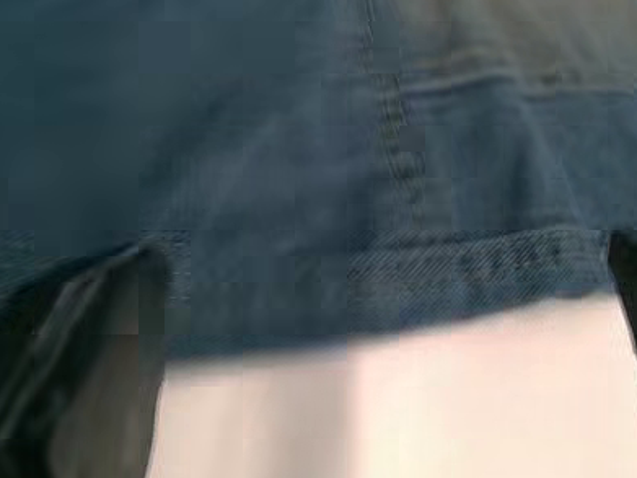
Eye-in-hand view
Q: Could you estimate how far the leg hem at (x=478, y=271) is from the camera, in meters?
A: Approximately 0.168 meters.
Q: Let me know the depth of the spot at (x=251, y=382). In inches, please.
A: Its depth is about 5.6 inches.
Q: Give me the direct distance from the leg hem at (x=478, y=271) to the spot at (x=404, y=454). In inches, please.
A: Around 2.0 inches.
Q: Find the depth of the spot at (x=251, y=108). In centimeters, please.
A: 16.6 centimeters from the camera.
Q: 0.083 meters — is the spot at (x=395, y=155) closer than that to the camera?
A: No
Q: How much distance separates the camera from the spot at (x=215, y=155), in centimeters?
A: It's about 15.4 centimeters away.
